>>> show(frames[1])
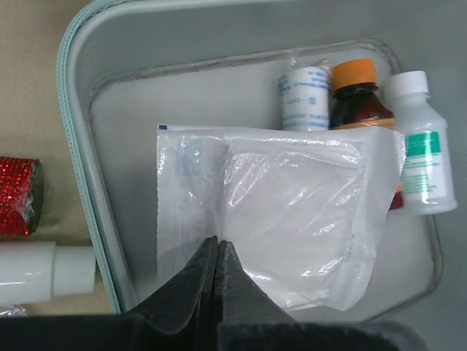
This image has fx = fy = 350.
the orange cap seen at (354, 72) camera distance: 22.4 centimetres
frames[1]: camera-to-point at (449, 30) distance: 22.6 centimetres
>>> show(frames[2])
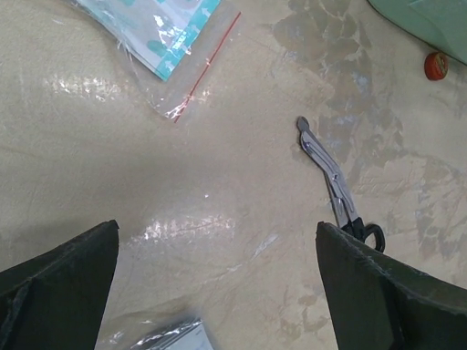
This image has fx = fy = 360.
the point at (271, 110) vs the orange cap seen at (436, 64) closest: the point at (271, 110)
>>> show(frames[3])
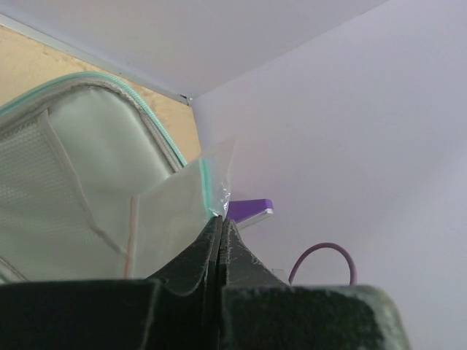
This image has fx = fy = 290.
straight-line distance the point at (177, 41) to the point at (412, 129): 56.6 centimetres
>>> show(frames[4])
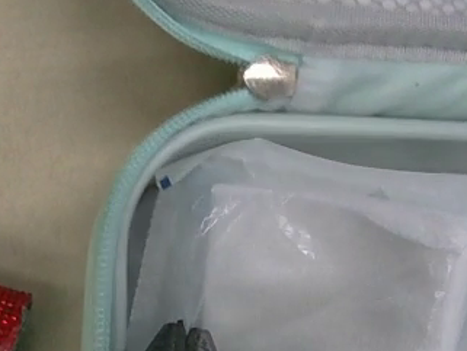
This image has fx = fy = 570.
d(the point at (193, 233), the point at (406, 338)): 7.9 centimetres
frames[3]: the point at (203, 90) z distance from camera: 87.6 centimetres
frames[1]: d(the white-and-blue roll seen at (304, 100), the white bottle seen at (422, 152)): 8.9 centimetres
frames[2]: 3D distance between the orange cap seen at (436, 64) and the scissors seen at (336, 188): 15.8 centimetres
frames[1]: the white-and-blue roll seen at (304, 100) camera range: 21.4 centimetres
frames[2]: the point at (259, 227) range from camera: 24.9 centimetres
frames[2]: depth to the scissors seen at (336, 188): 27.8 centimetres
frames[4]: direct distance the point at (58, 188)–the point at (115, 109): 3.6 centimetres
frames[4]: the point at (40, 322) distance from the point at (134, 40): 10.9 centimetres
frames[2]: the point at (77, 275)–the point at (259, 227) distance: 15.5 centimetres
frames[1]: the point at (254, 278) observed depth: 14.9 centimetres
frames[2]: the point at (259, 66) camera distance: 23.8 centimetres
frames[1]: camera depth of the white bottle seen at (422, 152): 22.9 centimetres
